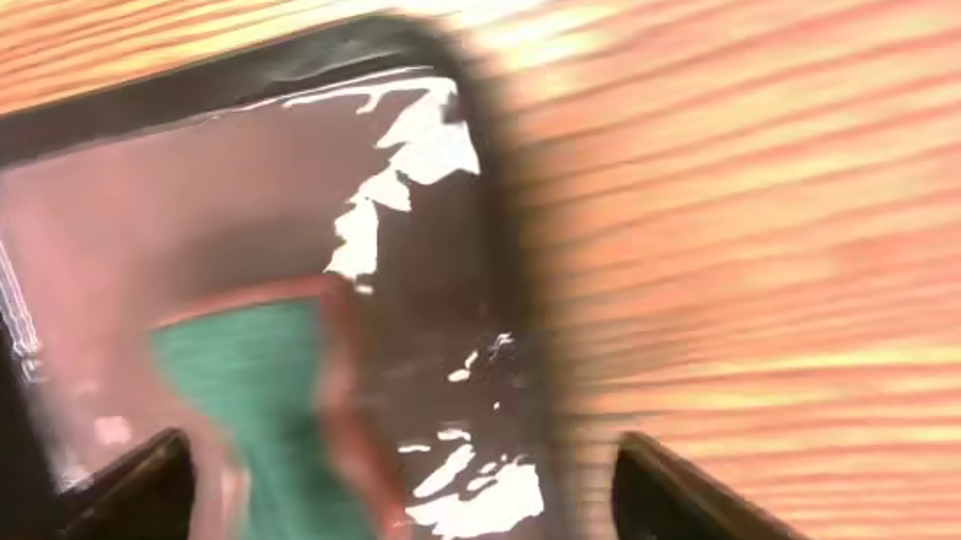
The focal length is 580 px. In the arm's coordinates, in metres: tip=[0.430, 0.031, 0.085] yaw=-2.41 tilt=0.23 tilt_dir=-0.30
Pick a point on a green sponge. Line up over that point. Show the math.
Green sponge: at (238, 356)
Spot straight below the gripper: (435, 298)
Offset right in the image: about -0.066 m
Offset up in the image: about -0.024 m
Image right, in the arm's axes = (cos(yaw), sin(yaw)) = (cos(-2.41), sin(-2.41)) = (-0.744, -0.668)
Image up, in the arm's axes = (-sin(yaw), cos(yaw)) = (0.668, -0.744)
Move = offset right * image right + offset up * image up = -0.066 * (-0.744, -0.668) + (-0.024) * (0.668, -0.744) = (0.033, 0.062) m
Goal = tip + move = (0.430, 0.031) + (0.033, 0.062) = (0.463, 0.093) m
Distance to move = sqrt(0.033^2 + 0.062^2) = 0.070 m
Lined up already (within 0.02 m)? 0.070 >= 0.02, so no
